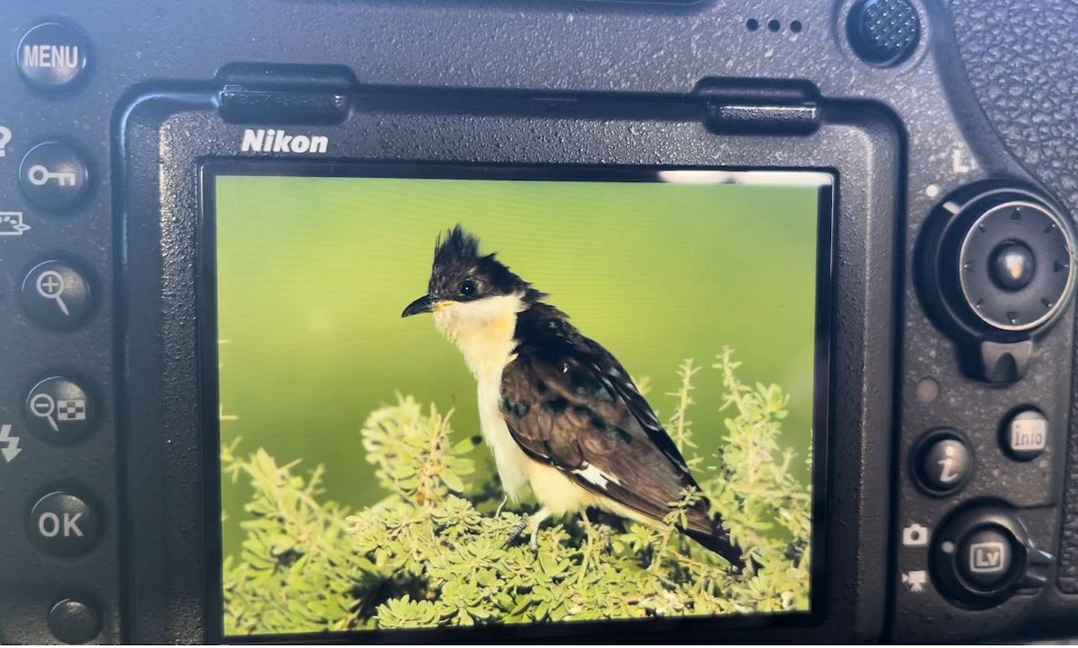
Input: Looking at the picture, what's the actual width of the screen bezel near (528,172) (inches)?
Output: 3
Input: How far off is the screen bezel near (528,172) from the displayed photograph near (514,396) (inches)?
Output: 1
Input: I'm wondering whether the displayed photograph near (514,396) is less wide than 1.5 inches. (yes/no)
Output: No.
